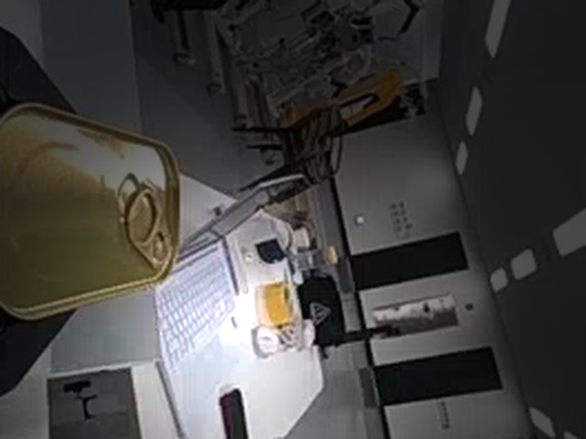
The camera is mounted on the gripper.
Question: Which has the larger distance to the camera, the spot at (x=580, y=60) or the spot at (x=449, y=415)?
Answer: the spot at (x=449, y=415)

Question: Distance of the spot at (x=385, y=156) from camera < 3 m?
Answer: no

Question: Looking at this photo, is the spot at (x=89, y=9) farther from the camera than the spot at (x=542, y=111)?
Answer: no

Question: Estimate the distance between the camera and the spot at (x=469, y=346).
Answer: 7.3 m

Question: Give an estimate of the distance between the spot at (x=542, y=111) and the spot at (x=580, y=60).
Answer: 0.9 m

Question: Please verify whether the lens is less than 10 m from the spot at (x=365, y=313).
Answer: yes

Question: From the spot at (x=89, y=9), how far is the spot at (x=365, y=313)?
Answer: 7.3 m

